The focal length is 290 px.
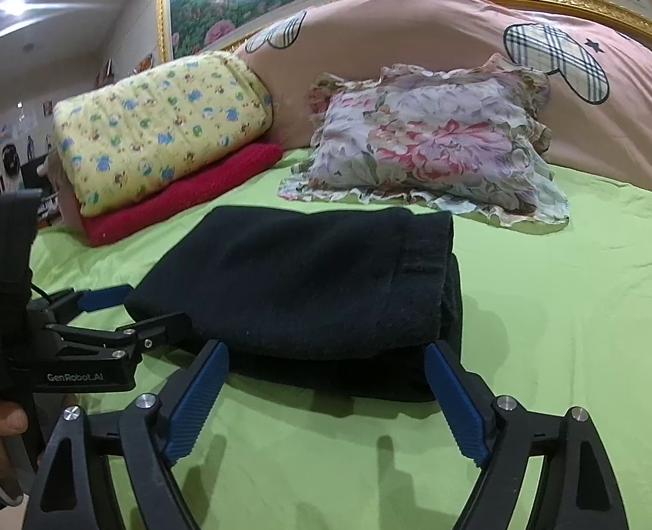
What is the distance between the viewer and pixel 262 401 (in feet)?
0.550

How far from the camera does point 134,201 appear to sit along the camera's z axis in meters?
0.463

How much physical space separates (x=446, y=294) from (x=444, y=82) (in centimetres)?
38.3

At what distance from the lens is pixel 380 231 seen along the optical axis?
181mm

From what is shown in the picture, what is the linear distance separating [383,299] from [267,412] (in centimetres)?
9.9

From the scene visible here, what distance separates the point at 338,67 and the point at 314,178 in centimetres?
24.9

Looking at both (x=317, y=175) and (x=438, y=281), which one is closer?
(x=438, y=281)

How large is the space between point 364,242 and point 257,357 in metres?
0.101

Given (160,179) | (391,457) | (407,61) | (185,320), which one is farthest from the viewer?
(160,179)

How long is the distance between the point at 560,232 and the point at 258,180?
54.5 cm

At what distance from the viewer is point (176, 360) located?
0.196 metres

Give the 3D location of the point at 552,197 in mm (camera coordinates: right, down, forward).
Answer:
(316, -94, 304)

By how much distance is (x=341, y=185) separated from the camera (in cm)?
45.7

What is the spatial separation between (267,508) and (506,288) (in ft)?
0.795

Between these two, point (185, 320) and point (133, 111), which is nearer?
point (185, 320)

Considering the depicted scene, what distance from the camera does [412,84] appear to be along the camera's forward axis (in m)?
0.385

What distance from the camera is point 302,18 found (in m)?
0.464

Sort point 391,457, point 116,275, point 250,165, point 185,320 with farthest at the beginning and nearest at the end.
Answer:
1. point 250,165
2. point 116,275
3. point 185,320
4. point 391,457

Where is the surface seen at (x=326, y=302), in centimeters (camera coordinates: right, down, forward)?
(0.0, 2.2, 17.0)

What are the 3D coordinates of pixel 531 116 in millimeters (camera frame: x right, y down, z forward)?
(315, -227, 317)

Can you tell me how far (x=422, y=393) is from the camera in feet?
0.496

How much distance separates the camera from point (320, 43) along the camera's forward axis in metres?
0.466

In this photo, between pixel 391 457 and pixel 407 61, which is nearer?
pixel 391 457
